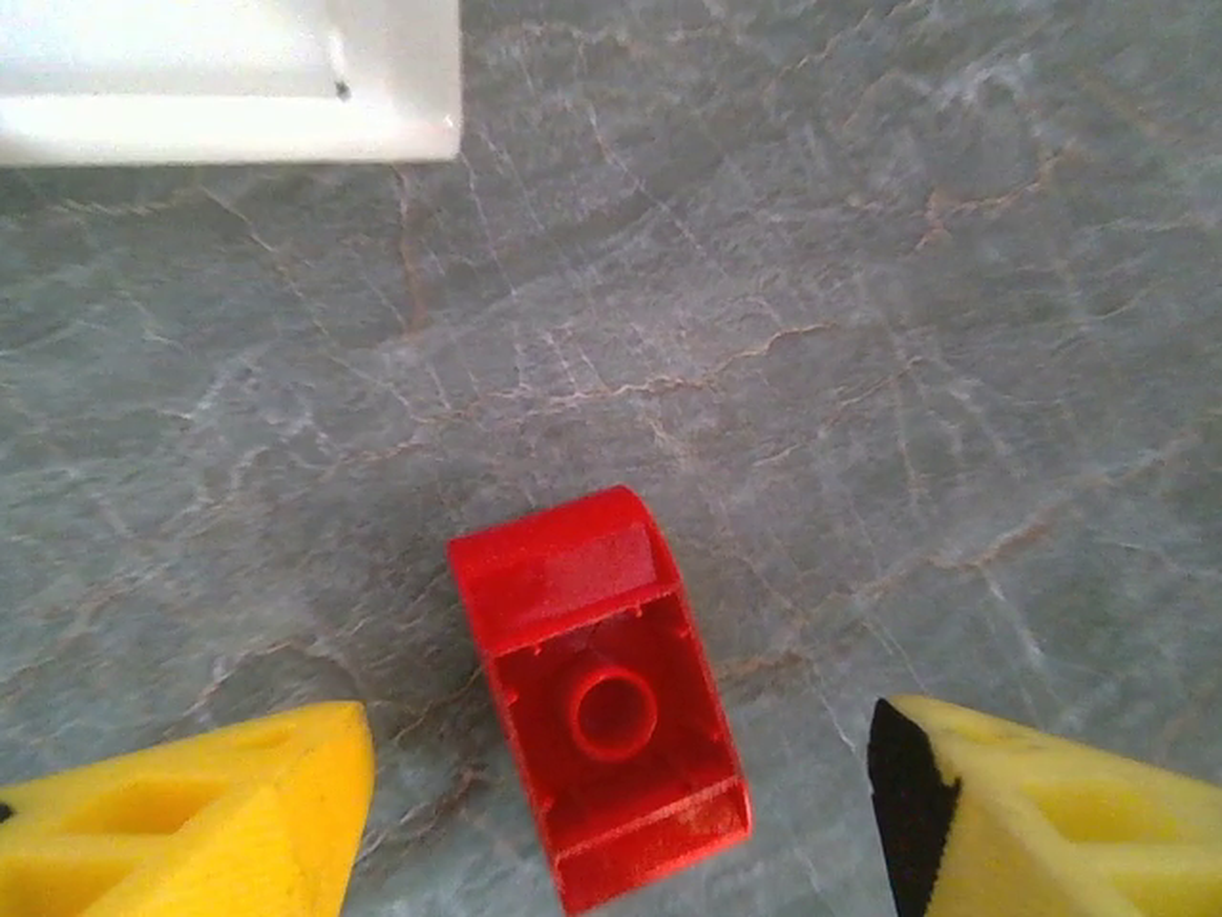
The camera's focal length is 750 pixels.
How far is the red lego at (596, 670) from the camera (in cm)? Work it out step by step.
Physical size ≈ 5.8 cm
Edge pixels: (545, 513), (664, 874)
Apparent size = √((664 - 545)² + (874 - 513)²) = 380 px
Distance from the camera = focal length × physical size / apparent size = 750 × 5.8 / 380 = 11.4 cm
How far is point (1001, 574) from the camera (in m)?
0.152
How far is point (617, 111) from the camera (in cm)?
14.3
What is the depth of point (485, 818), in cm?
12.6
